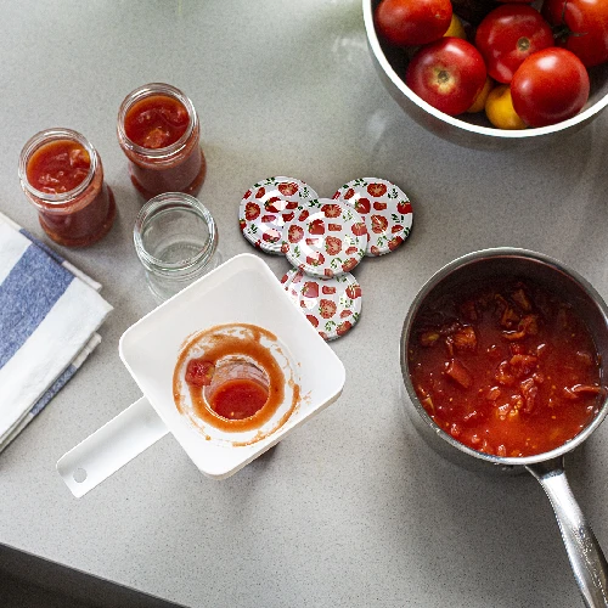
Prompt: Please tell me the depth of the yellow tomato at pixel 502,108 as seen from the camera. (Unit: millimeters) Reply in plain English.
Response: The picture puts the yellow tomato at pixel 502,108 at a depth of 1095 mm.

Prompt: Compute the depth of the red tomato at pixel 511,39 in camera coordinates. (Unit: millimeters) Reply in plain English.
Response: The distance from the camera to the red tomato at pixel 511,39 comes out to 1080 mm.

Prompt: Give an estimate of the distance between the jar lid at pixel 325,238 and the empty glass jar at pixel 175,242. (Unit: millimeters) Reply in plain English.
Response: The vector from the jar lid at pixel 325,238 to the empty glass jar at pixel 175,242 has a length of 124 mm.

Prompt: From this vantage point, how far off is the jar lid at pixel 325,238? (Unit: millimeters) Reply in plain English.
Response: The distance between the lens and the jar lid at pixel 325,238 is 1125 mm.

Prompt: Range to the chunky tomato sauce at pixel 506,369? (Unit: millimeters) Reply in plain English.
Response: The z-distance from the camera to the chunky tomato sauce at pixel 506,369 is 1057 mm.

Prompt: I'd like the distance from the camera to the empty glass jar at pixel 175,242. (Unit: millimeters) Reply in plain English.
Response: Along the camera's viewing axis, the empty glass jar at pixel 175,242 is 1143 mm out.

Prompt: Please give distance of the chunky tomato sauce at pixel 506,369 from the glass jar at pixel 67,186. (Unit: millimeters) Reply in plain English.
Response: The chunky tomato sauce at pixel 506,369 and the glass jar at pixel 67,186 sit about 373 mm from each other.

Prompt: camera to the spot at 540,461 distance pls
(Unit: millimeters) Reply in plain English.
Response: The camera sees the spot at 540,461 at a depth of 991 mm.

